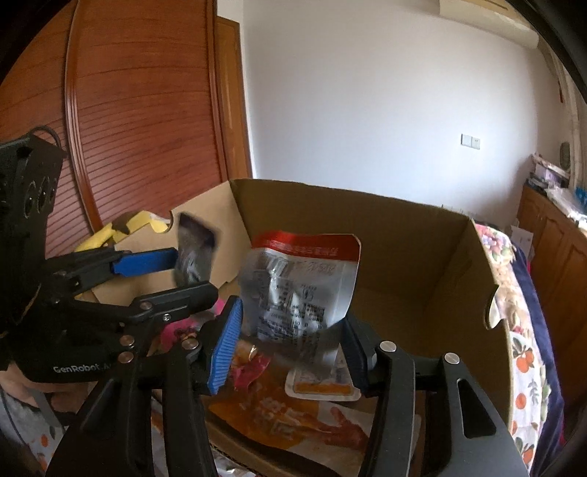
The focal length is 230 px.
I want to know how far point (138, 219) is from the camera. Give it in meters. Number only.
0.549
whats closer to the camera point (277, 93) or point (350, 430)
point (350, 430)
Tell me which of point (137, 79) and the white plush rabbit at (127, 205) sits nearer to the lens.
not in view
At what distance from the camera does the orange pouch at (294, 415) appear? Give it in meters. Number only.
0.137
